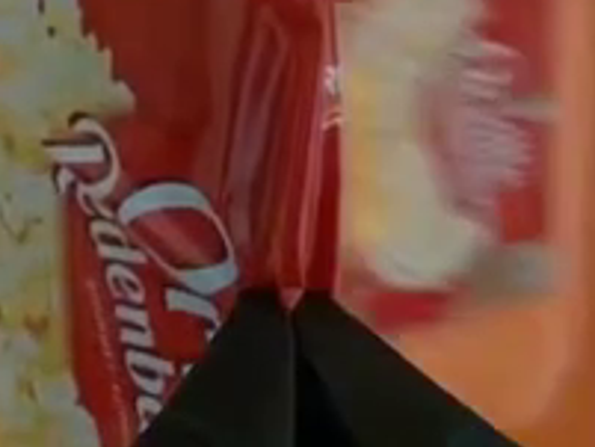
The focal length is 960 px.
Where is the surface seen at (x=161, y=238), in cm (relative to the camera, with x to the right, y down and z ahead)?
(-1.7, 0.2, 11.8)

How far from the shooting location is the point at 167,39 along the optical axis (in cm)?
11.3

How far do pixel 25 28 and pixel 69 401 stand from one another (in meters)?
0.050

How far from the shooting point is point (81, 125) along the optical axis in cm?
12.1

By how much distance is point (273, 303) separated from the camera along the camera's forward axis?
0.104 meters

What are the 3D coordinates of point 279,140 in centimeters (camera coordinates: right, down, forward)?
(-0.2, -0.9, 10.7)

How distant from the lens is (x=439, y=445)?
72 millimetres

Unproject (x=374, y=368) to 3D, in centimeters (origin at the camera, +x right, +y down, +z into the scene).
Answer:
(0.6, 1.3, 8.7)

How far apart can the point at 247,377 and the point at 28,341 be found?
0.059m

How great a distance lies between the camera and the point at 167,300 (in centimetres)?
11.9

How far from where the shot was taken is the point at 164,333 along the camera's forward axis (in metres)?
0.120

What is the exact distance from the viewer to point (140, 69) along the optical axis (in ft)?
0.380

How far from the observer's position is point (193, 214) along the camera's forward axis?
4.52 inches

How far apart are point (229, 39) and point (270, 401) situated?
47 millimetres

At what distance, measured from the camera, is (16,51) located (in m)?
0.123
